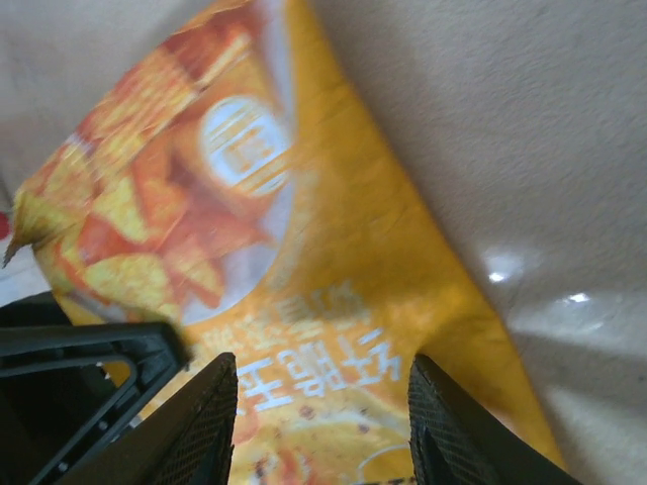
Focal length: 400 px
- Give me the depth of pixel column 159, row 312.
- About 12.6 centimeters
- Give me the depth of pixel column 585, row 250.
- About 7.0 centimeters
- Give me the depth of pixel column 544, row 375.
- About 8.6 centimeters
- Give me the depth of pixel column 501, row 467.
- About 5.4 centimeters
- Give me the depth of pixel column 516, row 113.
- About 6.9 centimeters
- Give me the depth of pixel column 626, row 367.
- About 7.4 centimeters
